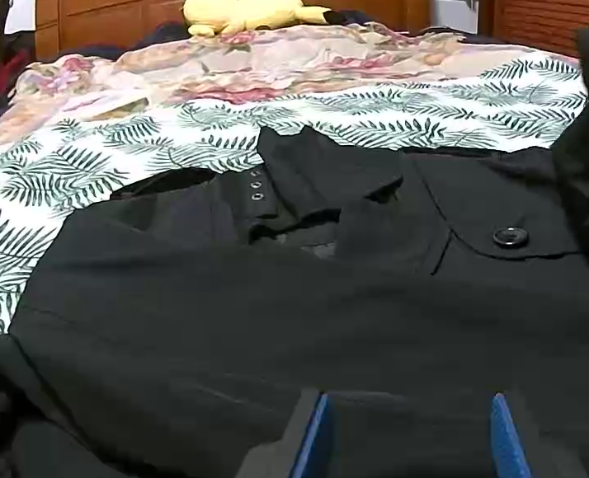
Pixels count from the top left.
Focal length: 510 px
Length of the straight line joining the spot at pixel column 428, row 251 and the spot at pixel column 211, row 443?
A. 9.5 centimetres
B. 19.8 centimetres
C. 2.1 centimetres
D. 4.5 centimetres
=> B
What's the depth of the spot at pixel column 577, row 385 in this frame?
A. 9.0 centimetres
B. 18.4 centimetres
C. 37.6 centimetres
=> B
Distance of the spot at pixel column 362, row 91 from the lens?
A. 146.7 centimetres
B. 84.0 centimetres
=> B
What's the depth of the spot at pixel column 211, row 443 in this frame?
A. 24.8 centimetres
B. 12.2 centimetres
C. 35.5 centimetres
D. 17.4 centimetres
=> D
